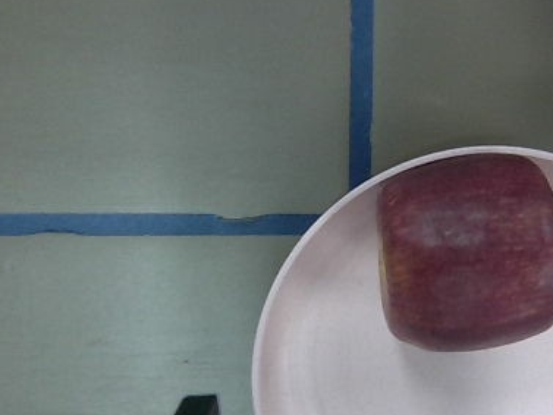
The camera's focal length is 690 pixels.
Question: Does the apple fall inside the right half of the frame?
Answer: yes

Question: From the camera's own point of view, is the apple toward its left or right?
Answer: right

